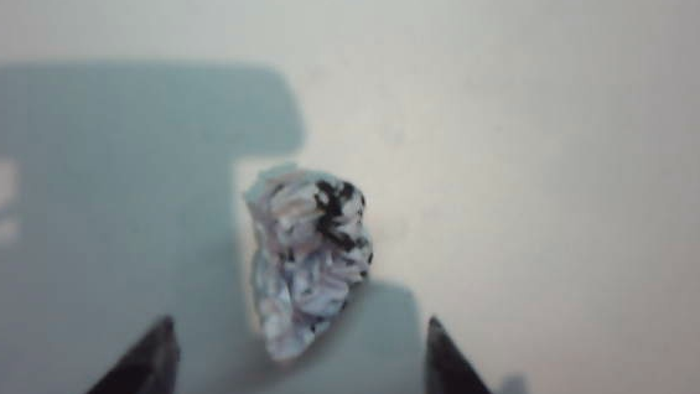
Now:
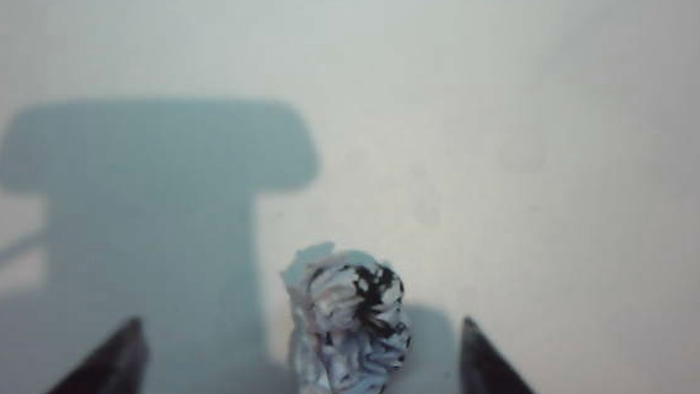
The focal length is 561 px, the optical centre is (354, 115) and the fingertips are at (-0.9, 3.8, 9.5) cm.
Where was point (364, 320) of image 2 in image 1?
[324, 233]
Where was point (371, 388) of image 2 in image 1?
[332, 302]
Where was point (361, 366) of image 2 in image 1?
[322, 280]
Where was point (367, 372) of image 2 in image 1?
[328, 286]
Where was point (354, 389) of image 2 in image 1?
[315, 302]
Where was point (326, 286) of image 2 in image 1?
[286, 200]
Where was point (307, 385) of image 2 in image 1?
[268, 298]
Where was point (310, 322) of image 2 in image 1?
[271, 239]
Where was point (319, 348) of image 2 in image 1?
[281, 267]
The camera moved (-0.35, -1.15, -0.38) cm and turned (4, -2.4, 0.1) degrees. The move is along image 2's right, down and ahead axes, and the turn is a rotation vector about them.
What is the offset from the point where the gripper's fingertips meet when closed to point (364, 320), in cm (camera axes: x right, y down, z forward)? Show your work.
Same point in image 1: (324, 233)
Lens distortion: small
With the camera's turn undone = (324, 233) rotated by (-4, 2.4, -0.1) degrees = (347, 274)
Shift in y = 274 - 320 = -46 px
Pixels from centre = 274 - 115 = 159 px
Depth = (focal length · move down - pixels from centre · move ahead) / shift = (561 · (-1.15) - 159 · (-0.38)) / (-46) = (-645.15 - (-60.42)) / (-46) = -584.73 / (-46) = 12.7 cm
Right of the camera = (x - centre x) · depth / focal length = (364 - 354) · 12.7 / 561 = 0.2 cm
Down from the camera = (y - centre y) · depth / focal length = (320 - 115) · 12.7 / 561 = 4.6 cm
Offset = (right, down, depth) - fingertips = (0.2, 4.6, 12.7) - (-0.9, 3.8, 9.5) = (1.1, 0.8, 3.2) cm
Between the fingers? no
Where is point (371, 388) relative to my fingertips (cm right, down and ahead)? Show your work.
Same point in image 1: (332, 302)
Lens distortion: small
With the camera's turn undone = (332, 302) rotated by (-4, 2.4, -0.1) degrees = (356, 346)
Shift in y = 346 - 388 = -42 px
Pixels from centre = 346 - 115 = 231 px
Depth = (focal length · move down - pixels from centre · move ahead) / shift = (561 · (-1.15) - 231 · (-0.38)) / (-42) = (-645.15 - (-87.78)) / (-42) = -557.37 / (-42) = 13.3 cm
Right of the camera = (x - centre x) · depth / focal length = (371 - 354) · 13.3 / 561 = 0.4 cm
Down from the camera = (y - centre y) · depth / focal length = (388 - 115) · 13.3 / 561 = 6.5 cm
Offset = (right, down, depth) - fingertips = (0.4, 6.5, 13.3) - (-0.9, 3.8, 9.5) = (1.3, 2.7, 3.8) cm
Between the fingers? no
